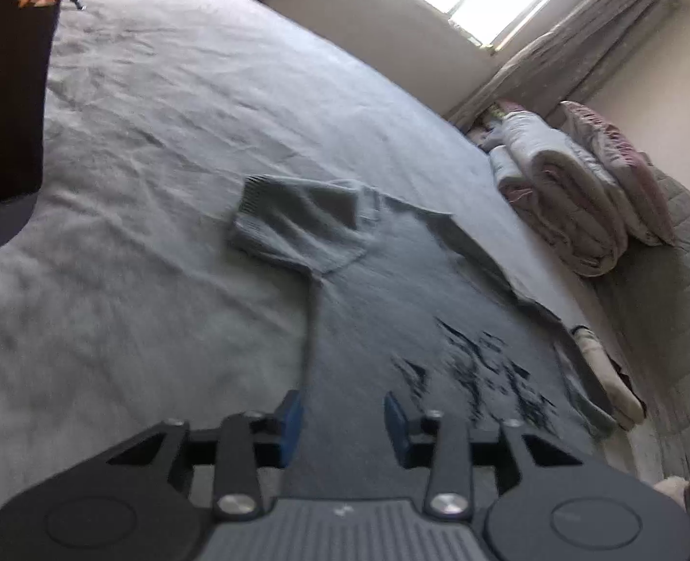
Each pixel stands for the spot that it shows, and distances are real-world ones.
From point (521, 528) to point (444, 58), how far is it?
249.3 cm

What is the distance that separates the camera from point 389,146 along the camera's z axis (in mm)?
616

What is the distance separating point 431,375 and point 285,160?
25.4cm

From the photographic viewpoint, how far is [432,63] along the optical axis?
1.986 meters

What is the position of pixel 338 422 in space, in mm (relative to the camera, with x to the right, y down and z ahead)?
(-4, 82, 200)

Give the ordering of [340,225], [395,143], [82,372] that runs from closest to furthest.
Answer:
1. [82,372]
2. [340,225]
3. [395,143]

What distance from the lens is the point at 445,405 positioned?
0.259m

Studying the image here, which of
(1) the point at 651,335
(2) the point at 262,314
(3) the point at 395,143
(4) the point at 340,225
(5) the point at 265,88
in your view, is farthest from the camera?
(1) the point at 651,335

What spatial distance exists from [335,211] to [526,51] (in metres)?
2.214

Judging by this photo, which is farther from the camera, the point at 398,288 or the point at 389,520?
the point at 398,288

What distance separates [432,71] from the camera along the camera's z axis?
2.019 m

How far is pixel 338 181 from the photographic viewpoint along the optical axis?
1.256 feet

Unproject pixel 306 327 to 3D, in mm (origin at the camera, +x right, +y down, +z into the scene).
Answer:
(-25, 30, 232)

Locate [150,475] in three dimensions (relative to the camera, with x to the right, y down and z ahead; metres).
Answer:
(-0.041, 0.040, 0.060)

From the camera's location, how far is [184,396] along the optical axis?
0.513 ft

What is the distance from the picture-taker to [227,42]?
553 mm

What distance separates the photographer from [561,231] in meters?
0.974

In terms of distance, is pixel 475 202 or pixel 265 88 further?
pixel 475 202

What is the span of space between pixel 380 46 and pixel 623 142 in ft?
5.321

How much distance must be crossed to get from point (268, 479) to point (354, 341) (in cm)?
11.9

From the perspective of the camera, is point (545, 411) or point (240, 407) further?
point (545, 411)

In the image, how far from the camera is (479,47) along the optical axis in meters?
1.878

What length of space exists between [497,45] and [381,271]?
2.400m
